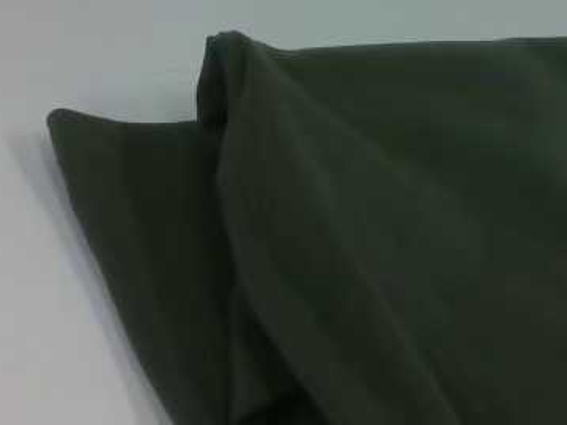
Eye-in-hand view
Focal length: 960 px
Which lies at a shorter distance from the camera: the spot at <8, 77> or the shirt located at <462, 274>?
the shirt located at <462, 274>

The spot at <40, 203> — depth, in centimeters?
29.3 centimeters

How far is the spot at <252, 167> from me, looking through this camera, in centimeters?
31.2 centimeters

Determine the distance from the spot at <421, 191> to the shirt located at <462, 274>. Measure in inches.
1.6 inches

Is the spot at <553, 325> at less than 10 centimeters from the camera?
no

